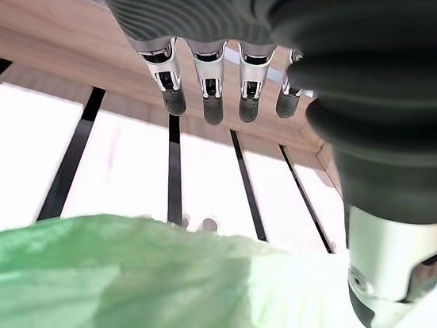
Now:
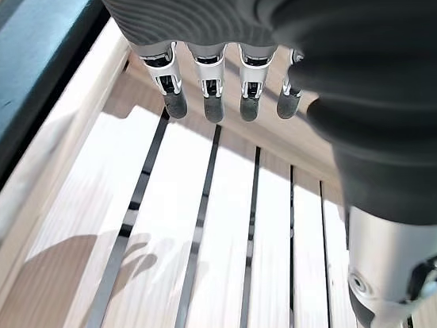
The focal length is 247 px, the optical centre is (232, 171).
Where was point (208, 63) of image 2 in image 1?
moved
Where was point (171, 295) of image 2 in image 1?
out of view
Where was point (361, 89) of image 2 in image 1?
on the gripper
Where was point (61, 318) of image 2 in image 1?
out of view
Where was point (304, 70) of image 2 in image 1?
on the gripper
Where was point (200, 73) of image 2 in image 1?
moved
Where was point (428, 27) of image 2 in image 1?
on the gripper
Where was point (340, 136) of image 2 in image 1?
on the gripper
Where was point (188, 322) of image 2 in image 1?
out of view
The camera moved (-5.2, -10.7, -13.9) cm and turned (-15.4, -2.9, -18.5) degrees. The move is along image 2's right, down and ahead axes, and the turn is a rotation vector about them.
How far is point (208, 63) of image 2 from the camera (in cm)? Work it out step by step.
Match in image 1: it moved, so can't triangulate
Depth by eye: about 13.6 cm
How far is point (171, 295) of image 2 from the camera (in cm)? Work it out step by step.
Match in image 1: out of view, so can't triangulate
Depth by eye: about 27.0 cm
